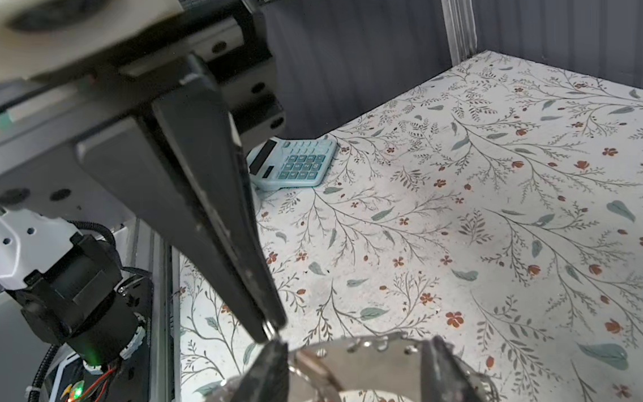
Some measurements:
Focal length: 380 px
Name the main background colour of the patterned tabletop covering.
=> White
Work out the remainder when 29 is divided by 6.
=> 5
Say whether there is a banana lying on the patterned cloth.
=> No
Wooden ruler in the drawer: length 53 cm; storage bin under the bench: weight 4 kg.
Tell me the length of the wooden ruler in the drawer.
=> The wooden ruler in the drawer is 53 cm long.
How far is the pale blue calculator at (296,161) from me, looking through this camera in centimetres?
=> approximately 67 cm
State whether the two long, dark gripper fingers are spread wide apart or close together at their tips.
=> Close together
